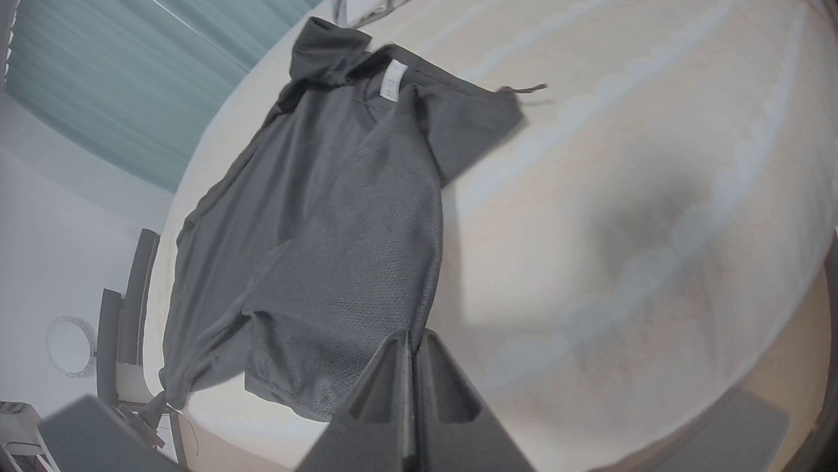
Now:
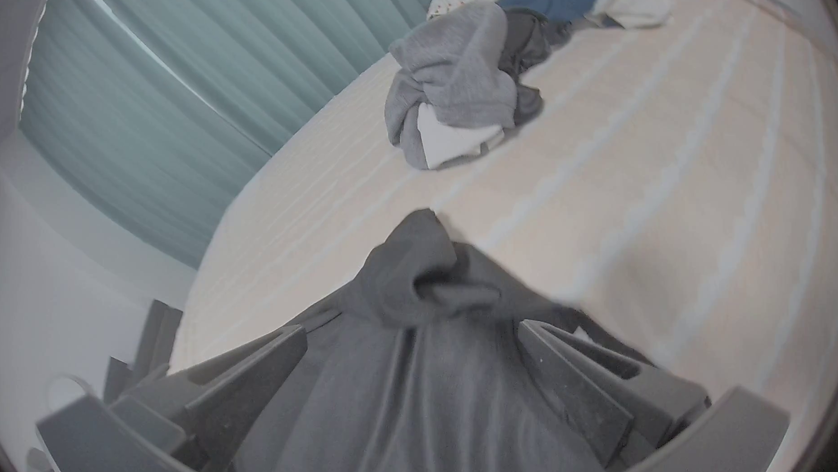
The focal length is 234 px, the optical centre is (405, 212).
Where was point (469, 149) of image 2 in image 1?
[376, 6]
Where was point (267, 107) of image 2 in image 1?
[249, 27]
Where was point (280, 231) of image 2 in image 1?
[246, 111]
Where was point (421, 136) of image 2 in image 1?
[346, 5]
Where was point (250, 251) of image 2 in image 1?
[222, 137]
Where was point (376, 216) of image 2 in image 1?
hidden
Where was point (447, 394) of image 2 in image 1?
[312, 138]
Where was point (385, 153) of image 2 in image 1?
hidden
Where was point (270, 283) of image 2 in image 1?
[232, 145]
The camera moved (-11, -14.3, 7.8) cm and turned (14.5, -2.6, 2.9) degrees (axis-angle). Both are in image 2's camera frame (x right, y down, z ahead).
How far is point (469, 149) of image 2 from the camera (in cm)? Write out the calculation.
In image 1: (376, 6)
Lens distortion: too large to triangulate
Depth ≈ 24.5 cm
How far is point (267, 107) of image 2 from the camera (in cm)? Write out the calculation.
In image 1: (249, 27)
Lens distortion: too large to triangulate
Depth ≈ 122.1 cm
